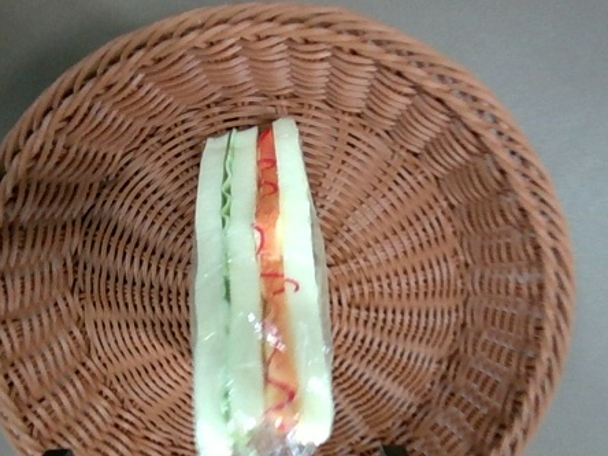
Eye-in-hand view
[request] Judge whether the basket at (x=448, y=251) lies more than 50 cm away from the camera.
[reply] no
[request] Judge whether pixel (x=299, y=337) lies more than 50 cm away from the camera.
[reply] no
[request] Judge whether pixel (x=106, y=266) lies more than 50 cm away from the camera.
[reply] no
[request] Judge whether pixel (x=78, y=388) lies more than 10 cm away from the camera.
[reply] yes
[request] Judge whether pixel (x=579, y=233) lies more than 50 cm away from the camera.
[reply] no
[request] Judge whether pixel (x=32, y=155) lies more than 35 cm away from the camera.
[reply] no
